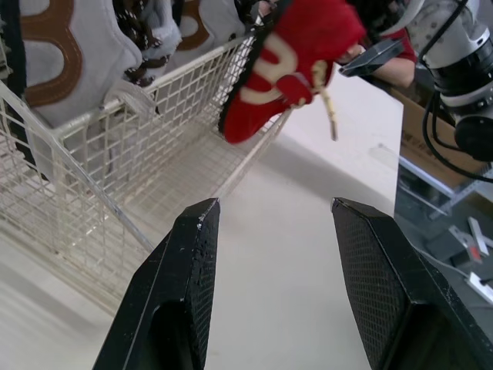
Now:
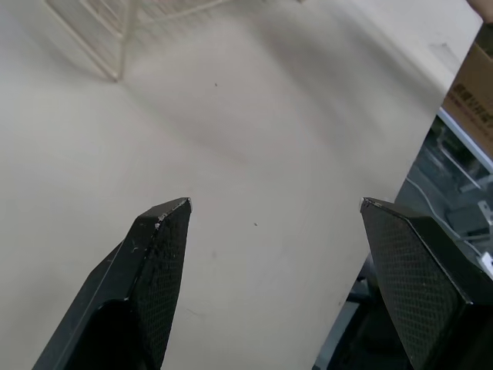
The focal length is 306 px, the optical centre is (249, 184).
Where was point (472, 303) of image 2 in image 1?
on the gripper
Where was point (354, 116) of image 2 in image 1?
[329, 264]
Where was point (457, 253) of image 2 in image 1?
on the gripper
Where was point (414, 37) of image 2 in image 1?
[355, 150]
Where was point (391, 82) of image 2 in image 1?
hidden
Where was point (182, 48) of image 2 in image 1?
hidden
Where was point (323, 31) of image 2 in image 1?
[283, 185]
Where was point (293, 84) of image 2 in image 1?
[273, 256]
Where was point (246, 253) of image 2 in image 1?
out of view
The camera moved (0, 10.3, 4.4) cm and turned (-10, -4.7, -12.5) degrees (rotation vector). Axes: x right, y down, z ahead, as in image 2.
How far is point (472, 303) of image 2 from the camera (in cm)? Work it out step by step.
Same point in image 1: it moves with the camera, so can't triangulate
Estimated depth ≈ 5.5 cm
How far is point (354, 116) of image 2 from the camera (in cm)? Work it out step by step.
Same point in image 1: (329, 264)
Lens distortion: small
Corrected for the turn = (329, 264) rotated by (10, 4.7, 12.5) degrees = (340, 228)
Disparity in y = 228 - 116 = 112 px
Pixels from centre = 228 - 184 = 44 px
Depth = (focal length · move down - pixels from centre · move ahead) / disparity = (306 · 10.3 - 44 · 4.4) / 112 = (3151.8 - 193.6) / 112 = 2958.2 / 112 = 26.4 cm
